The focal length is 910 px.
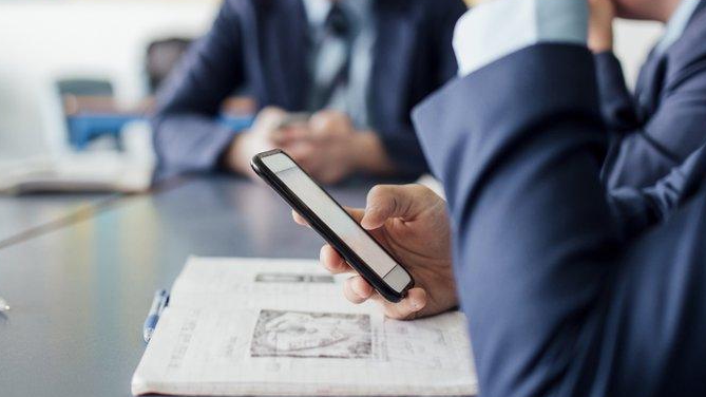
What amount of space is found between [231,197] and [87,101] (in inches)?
83.6

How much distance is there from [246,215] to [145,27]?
10.8ft

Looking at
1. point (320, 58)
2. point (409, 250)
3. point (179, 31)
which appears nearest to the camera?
point (409, 250)

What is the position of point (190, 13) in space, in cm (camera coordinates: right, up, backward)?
(-77, 88, -433)

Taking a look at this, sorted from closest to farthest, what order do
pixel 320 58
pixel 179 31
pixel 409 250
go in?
1. pixel 409 250
2. pixel 320 58
3. pixel 179 31

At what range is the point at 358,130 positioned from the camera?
1747mm

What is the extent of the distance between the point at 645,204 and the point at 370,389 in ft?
1.04

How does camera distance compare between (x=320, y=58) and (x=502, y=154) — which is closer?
(x=502, y=154)

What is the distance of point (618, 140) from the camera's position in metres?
1.31

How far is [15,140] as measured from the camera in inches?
183

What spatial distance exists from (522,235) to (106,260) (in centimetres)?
68

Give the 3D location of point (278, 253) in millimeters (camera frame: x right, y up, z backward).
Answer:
(-90, -66, -1097)

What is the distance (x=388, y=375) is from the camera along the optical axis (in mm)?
668

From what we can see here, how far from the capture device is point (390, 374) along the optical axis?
67 cm

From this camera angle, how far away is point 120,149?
145 inches

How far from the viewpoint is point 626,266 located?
1.64 feet

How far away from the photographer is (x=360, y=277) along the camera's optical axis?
30.7 inches

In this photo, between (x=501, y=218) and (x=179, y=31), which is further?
(x=179, y=31)

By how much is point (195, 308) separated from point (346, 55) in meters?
1.30

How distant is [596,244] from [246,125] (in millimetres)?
2654

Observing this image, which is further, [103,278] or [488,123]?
[103,278]

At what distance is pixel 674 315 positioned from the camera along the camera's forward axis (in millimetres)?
468

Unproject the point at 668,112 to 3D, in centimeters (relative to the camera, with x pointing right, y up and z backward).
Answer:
(40, 11, -114)
